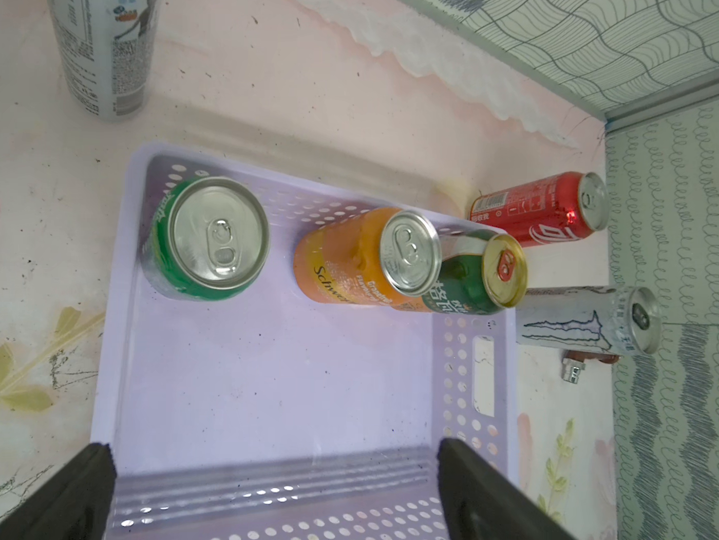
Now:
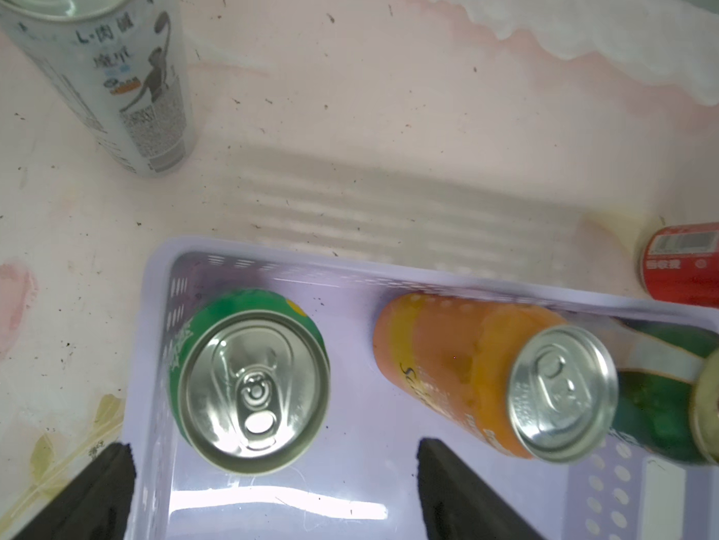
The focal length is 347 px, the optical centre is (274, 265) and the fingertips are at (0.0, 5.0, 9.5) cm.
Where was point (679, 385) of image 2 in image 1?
[476, 258]
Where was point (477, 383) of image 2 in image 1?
[362, 252]
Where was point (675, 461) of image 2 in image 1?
[480, 312]
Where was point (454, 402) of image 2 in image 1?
[349, 271]
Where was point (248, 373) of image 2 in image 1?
[216, 220]
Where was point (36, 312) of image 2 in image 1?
out of view
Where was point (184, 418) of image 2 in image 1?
[172, 249]
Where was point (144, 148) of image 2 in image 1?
[117, 83]
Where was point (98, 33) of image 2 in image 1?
out of view
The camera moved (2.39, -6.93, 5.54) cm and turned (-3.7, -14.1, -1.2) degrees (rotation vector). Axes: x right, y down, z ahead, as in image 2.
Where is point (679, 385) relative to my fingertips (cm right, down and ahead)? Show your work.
Same point in image 1: (476, 258)
Lens distortion: small
With the camera's turn undone = (476, 258) rotated by (3.7, 14.1, 1.2) degrees = (614, 238)
Shift in y = 238 - 385 = -147 px
Pixels from centre = 238 - 265 = -27 px
Depth = (focal length * move down - pixels from centre * move ahead) / shift = (347 * (-6.93) - (-27) * 5.54) / (-147) = (-2404.71 - (-149.58)) / (-147) = -2255.13 / (-147) = 15.3 cm
Right of the camera ~ 17.9 cm
Down from the camera ~ 5.0 cm
From the fingertips = (right, down, depth) - fingertips = (17.9, 5.0, 15.3) - (0.0, 5.0, 9.5) = (17.9, 0.0, 5.8) cm
If I closed now, would that point be between the fingertips? no
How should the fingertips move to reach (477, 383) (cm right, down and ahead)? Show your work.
Same point in image 1: (362, 252)
Lens distortion: small
With the camera's turn undone = (362, 252) rotated by (3.7, 14.1, 1.2) degrees = (462, 230)
Shift in y = 230 - 383 = -153 px
Pixels from centre = 230 - 265 = -35 px
Depth = (focal length * move down - pixels from centre * move ahead) / shift = (347 * (-6.93) - (-35) * 5.54) / (-153) = (-2404.71 - (-193.9)) / (-153) = -2210.81 / (-153) = 14.4 cm
Right of the camera ~ 8.4 cm
Down from the camera ~ 4.6 cm
From the fingertips = (right, down, depth) - fingertips = (8.4, 4.6, 14.4) - (0.0, 5.0, 9.5) = (8.4, -0.4, 4.9) cm
If I closed now, would that point be between the fingertips? no
